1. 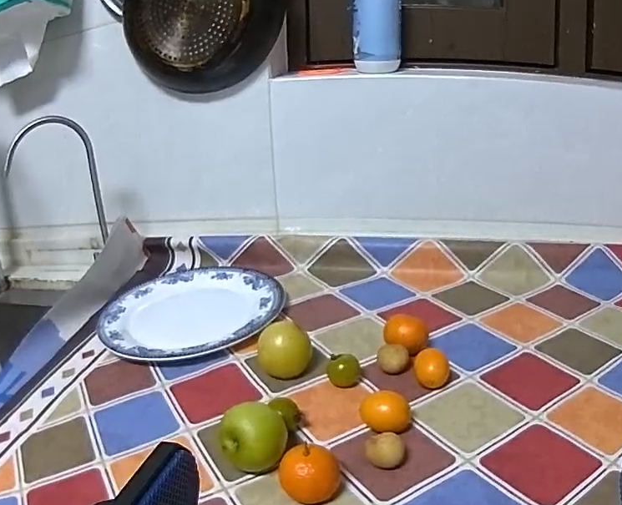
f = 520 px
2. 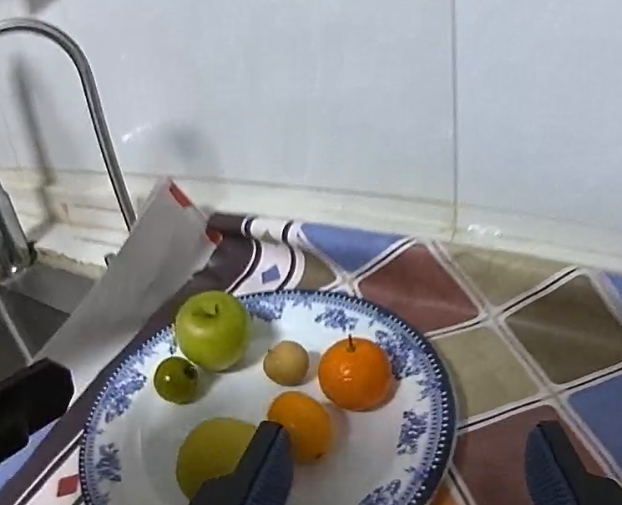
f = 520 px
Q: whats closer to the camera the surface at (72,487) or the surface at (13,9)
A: surface at (72,487)
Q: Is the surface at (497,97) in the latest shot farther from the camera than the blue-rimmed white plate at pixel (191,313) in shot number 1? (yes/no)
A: no
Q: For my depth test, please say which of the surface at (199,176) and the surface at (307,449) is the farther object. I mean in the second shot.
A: surface at (199,176)
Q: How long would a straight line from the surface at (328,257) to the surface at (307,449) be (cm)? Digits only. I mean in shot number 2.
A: 16
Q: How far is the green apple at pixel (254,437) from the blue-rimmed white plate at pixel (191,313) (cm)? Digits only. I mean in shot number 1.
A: 28
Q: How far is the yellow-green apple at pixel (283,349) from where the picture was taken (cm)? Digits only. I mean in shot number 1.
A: 44
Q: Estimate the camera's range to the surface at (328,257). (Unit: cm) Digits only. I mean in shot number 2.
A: 38
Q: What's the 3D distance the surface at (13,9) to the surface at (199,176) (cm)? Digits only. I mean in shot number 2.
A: 33
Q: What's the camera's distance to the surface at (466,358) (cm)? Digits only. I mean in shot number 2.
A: 30
